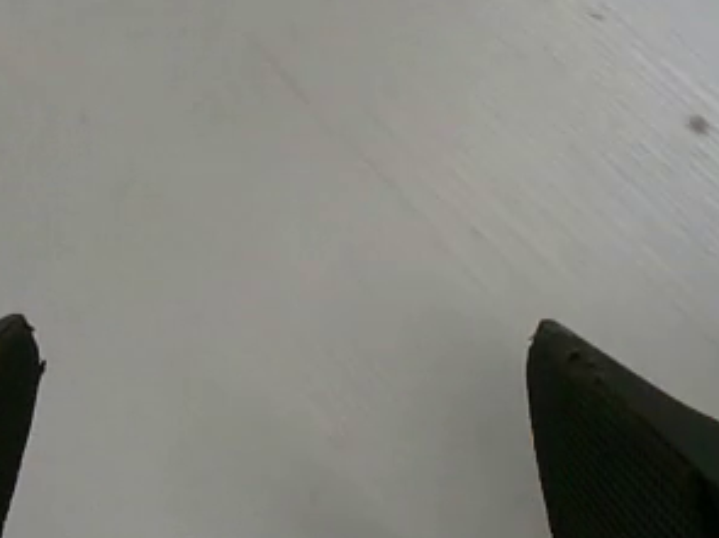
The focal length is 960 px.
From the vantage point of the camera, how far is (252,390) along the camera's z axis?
394 mm

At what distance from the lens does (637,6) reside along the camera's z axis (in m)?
0.356

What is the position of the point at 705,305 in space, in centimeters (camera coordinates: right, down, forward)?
(12.3, 1.3, 34.6)

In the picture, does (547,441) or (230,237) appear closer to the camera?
(547,441)

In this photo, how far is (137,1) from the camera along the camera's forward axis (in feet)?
1.363

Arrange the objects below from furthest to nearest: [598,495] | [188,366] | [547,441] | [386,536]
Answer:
1. [188,366]
2. [386,536]
3. [547,441]
4. [598,495]

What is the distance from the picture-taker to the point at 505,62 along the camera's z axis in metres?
0.369

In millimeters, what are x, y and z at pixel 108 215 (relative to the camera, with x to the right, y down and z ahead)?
(-111, -24, 416)

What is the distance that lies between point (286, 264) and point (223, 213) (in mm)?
36

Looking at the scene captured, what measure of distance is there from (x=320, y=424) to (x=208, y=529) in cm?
6.7

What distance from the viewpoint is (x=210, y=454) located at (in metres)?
0.398

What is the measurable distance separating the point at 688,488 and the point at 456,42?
12.08 inches

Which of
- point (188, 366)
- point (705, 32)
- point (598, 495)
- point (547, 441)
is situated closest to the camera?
point (598, 495)

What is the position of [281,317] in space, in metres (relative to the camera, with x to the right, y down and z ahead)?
(-0.032, 0.020, 0.392)

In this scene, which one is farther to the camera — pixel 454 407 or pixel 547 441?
pixel 454 407

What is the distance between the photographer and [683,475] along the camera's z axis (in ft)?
0.295

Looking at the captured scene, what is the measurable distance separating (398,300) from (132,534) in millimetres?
154

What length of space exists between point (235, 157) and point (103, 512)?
0.164 m

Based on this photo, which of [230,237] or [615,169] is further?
[230,237]

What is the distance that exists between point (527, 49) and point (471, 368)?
12.4 centimetres

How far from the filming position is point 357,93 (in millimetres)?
385

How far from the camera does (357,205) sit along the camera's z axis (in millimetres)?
384

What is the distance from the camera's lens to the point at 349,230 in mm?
385
